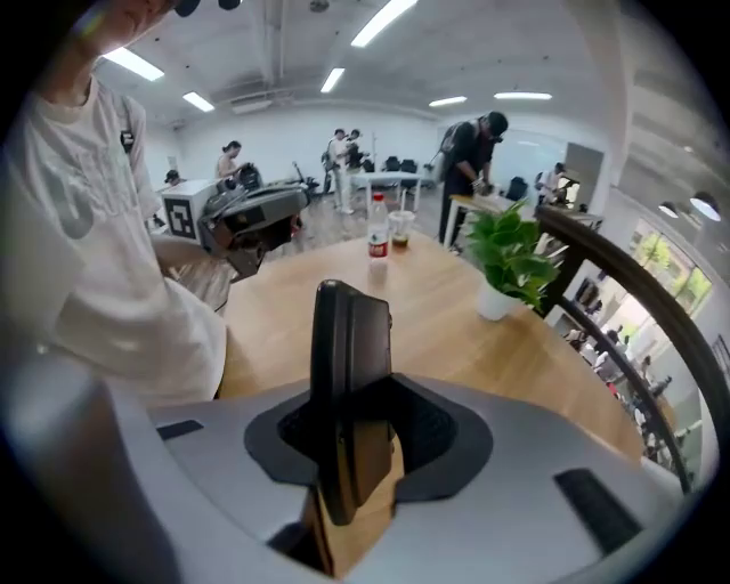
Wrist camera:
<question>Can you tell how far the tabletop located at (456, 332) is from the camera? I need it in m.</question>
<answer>0.365 metres</answer>
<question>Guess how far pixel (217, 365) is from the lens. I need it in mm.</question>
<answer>272 millimetres</answer>
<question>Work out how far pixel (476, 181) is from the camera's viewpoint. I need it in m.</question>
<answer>1.482 metres</answer>
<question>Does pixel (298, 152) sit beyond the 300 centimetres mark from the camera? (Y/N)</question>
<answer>Y</answer>
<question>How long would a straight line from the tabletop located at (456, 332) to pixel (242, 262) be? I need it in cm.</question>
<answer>42.8 centimetres</answer>
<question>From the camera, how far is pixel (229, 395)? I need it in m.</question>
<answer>0.249 metres</answer>
